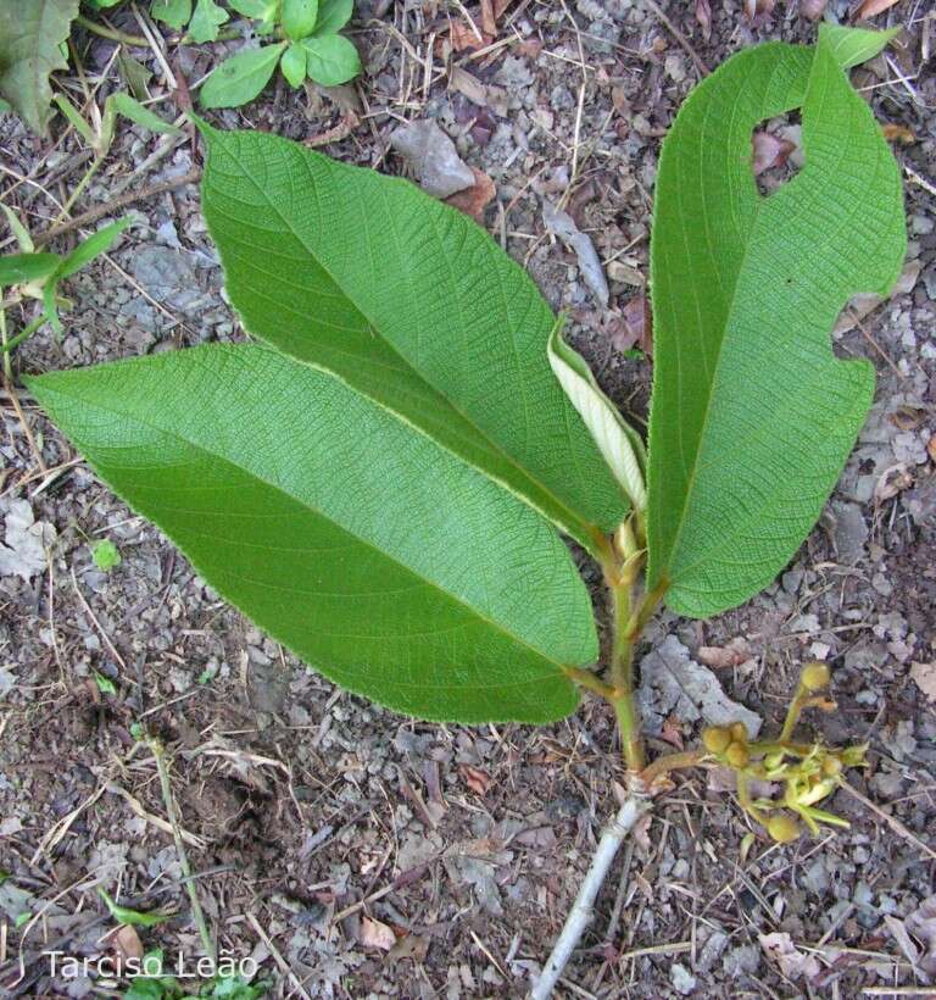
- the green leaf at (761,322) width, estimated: 76 millimeters.
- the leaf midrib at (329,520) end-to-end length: 189 millimeters.
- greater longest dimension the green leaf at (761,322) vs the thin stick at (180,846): The green leaf.
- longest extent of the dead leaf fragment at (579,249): 41 millimeters.
